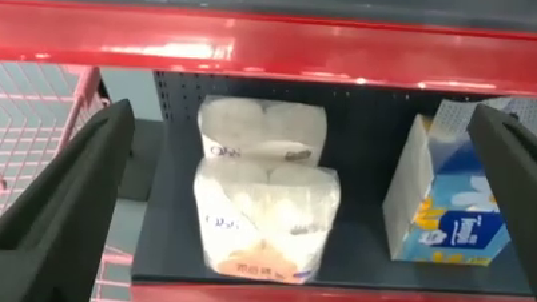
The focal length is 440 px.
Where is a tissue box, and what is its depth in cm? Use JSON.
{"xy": [253, 128], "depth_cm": 57.5}
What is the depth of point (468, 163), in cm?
48.1
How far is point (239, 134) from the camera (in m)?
0.570
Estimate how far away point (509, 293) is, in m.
0.610
